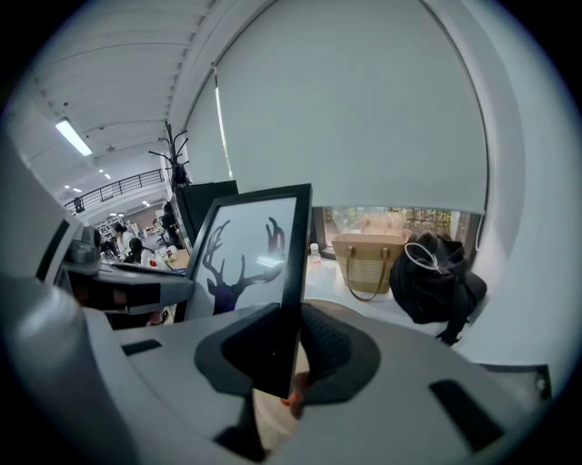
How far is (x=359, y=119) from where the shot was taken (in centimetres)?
45.7

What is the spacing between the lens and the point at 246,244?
14.3cm

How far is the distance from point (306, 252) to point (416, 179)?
60.7cm

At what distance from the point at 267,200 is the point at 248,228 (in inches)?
1.56

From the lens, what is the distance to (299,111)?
0.596 meters

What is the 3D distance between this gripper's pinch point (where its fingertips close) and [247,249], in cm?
6.5

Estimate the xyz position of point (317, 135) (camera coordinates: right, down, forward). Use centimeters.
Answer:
(12.5, -49.9, 60.0)

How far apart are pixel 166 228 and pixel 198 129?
1.629 m

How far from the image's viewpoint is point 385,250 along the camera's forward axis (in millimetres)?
488

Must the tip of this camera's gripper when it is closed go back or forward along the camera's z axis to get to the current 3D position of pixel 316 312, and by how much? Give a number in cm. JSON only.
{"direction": "back", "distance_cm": 1.8}

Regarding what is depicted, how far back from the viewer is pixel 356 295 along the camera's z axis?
0.604 metres

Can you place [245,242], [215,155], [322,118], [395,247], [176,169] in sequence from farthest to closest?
[215,155], [176,169], [322,118], [395,247], [245,242]

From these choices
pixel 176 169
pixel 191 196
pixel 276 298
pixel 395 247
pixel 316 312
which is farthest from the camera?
pixel 176 169

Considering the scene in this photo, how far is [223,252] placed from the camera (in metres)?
0.147

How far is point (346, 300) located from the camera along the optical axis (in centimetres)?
60.9

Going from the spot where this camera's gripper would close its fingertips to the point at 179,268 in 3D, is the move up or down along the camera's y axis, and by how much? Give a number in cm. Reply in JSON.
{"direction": "down", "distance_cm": 25.1}

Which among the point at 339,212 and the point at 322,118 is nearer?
the point at 322,118

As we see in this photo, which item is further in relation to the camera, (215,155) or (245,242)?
(215,155)

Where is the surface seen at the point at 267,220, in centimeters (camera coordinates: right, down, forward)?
(-2.7, -1.5, 14.7)

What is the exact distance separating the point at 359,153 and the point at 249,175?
0.833 meters

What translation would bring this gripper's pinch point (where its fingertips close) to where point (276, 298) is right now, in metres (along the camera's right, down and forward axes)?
(-0.008, 0.005, 0.011)

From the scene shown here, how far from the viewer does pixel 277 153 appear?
0.792m

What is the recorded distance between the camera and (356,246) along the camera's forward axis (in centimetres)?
57.0

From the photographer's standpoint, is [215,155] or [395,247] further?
[215,155]

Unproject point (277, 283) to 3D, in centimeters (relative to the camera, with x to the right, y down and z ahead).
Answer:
(-1.4, 4.6, 12.2)

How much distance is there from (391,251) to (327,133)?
0.608 metres

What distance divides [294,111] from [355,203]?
24.16 inches
